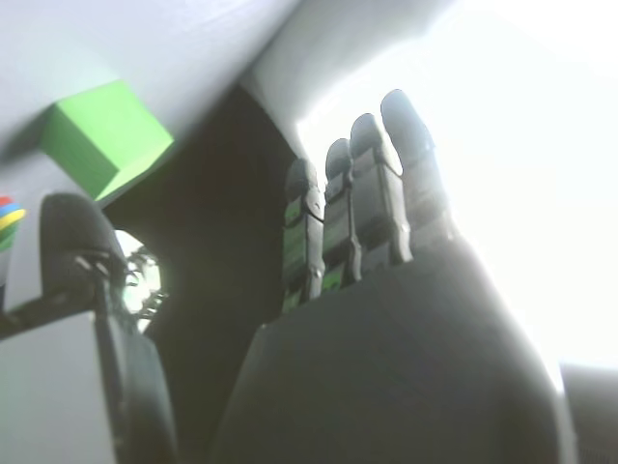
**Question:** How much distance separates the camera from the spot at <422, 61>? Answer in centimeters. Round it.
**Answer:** ~38 cm

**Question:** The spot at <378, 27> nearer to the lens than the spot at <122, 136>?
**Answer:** no

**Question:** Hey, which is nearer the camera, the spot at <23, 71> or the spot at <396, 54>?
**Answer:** the spot at <23, 71>

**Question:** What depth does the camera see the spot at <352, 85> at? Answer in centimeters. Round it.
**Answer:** ~44 cm

